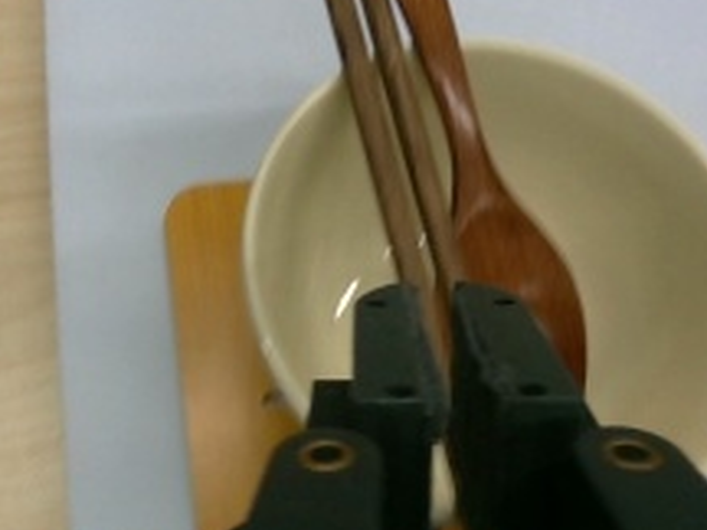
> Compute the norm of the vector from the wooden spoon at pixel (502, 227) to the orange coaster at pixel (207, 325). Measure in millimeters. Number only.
90
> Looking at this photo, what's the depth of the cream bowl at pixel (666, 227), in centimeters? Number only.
18.7
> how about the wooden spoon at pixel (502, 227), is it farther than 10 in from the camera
No.
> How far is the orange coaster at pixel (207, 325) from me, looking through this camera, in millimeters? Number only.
210
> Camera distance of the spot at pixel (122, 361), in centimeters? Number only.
20.5
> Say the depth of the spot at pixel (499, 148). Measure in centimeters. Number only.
20.4
